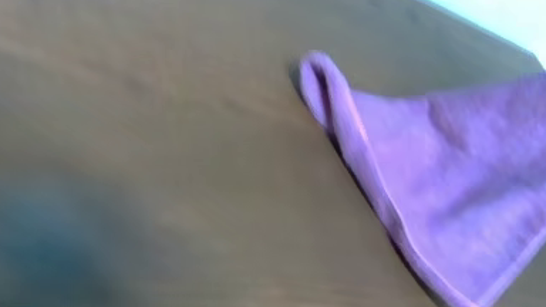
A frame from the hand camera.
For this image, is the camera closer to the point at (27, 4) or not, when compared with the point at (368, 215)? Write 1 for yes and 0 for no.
1
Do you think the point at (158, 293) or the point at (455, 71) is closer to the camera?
The point at (158, 293)
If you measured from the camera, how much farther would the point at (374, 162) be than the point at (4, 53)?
Roughly 0.135 m
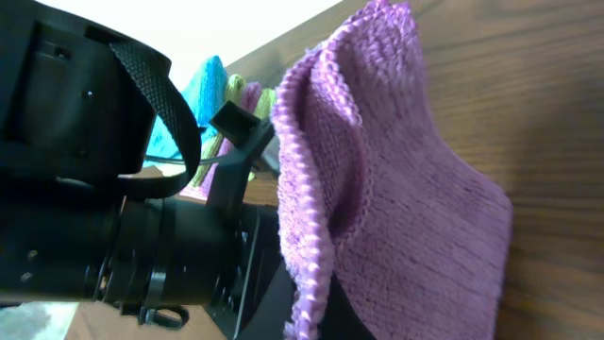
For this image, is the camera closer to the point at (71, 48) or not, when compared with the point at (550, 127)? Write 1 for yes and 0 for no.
1
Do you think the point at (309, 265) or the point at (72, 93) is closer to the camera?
The point at (309, 265)
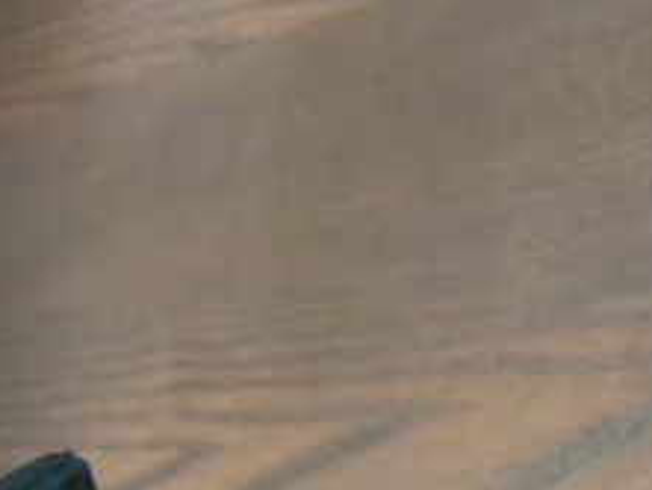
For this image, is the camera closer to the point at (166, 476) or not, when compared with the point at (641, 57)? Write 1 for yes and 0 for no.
0
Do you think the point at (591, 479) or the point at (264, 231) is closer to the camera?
The point at (591, 479)
